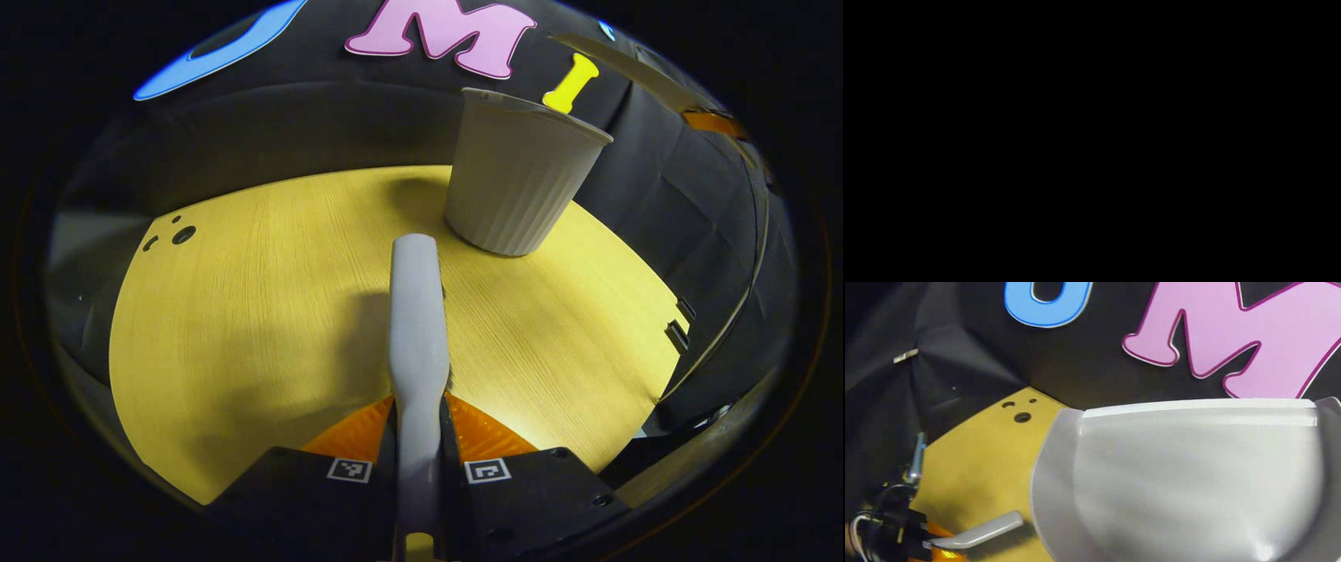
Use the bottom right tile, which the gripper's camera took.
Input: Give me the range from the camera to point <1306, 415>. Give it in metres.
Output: Roughly 0.137 metres.
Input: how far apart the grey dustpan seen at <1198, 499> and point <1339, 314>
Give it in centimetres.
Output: Roughly 34.7 centimetres.
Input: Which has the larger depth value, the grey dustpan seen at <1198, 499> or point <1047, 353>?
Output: Point <1047, 353>.
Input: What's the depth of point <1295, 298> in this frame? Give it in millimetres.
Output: Roughly 253 millimetres.
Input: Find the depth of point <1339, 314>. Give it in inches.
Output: Roughly 8.5 inches.
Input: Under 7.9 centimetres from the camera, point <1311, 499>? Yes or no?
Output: No.
